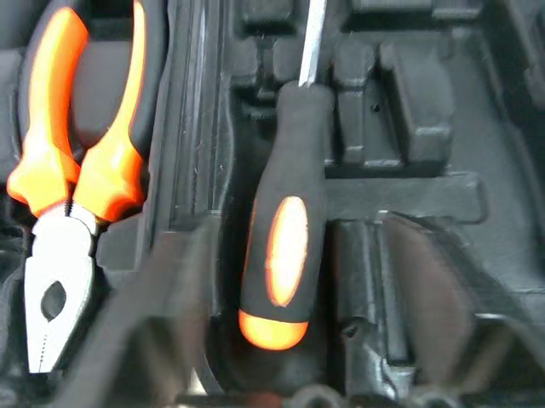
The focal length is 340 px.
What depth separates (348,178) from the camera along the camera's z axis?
126 mm

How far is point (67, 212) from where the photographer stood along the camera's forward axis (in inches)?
4.20

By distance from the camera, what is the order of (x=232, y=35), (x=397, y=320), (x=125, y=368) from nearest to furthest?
(x=125, y=368)
(x=397, y=320)
(x=232, y=35)

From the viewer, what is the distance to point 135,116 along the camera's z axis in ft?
0.37

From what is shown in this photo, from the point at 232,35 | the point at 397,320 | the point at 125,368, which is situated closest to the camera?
the point at 125,368

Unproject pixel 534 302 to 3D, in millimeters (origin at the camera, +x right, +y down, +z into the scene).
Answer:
(89, 33, 113)

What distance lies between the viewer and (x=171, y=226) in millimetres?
100

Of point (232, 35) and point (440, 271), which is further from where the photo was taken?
point (232, 35)

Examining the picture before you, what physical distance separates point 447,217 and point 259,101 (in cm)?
8.1

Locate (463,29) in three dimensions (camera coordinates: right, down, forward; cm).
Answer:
(8.4, -7.7, 14.4)

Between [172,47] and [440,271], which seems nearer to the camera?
[440,271]

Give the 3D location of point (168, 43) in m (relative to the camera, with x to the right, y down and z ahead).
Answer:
(-0.039, -0.061, 0.124)

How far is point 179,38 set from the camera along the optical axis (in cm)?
12.1

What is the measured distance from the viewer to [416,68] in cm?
12.0

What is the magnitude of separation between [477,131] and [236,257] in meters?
0.11

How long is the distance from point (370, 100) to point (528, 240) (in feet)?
0.25

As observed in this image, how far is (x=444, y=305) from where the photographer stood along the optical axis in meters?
0.07

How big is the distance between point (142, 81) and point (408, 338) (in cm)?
12.0

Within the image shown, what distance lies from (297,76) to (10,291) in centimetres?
11.7

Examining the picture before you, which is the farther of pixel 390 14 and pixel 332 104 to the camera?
pixel 390 14

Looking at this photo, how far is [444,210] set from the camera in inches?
4.82

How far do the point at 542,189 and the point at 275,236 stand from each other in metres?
0.10

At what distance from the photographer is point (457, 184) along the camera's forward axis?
12.5cm
